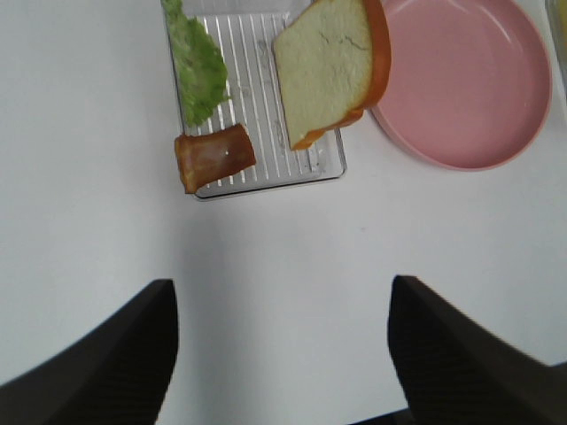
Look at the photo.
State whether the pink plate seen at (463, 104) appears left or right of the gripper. right
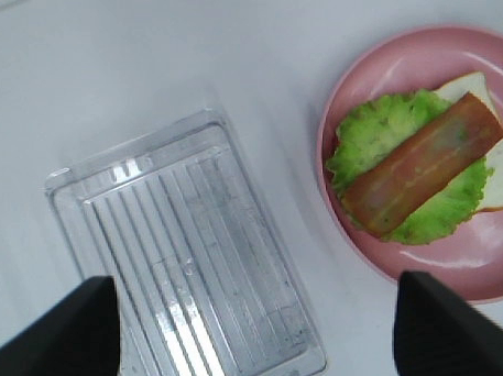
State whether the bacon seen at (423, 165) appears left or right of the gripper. right
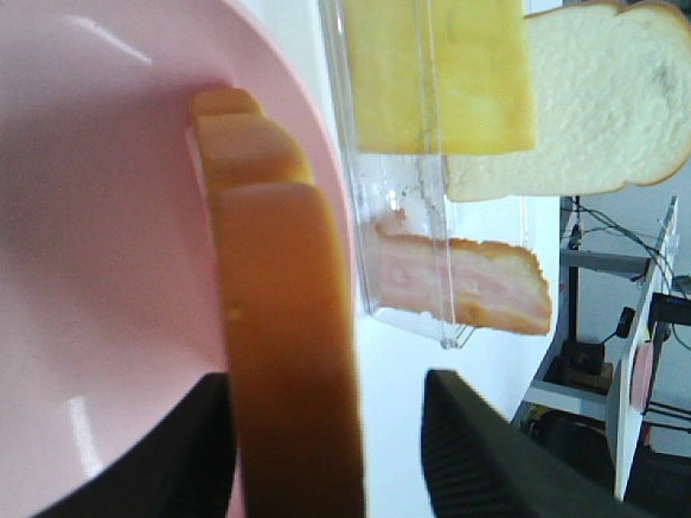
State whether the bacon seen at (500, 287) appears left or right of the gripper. right
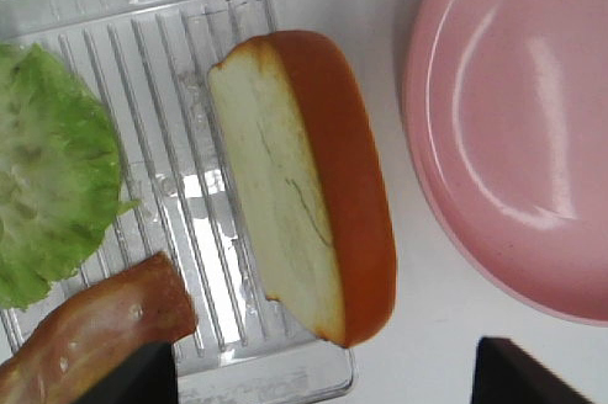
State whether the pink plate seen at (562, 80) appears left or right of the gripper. right
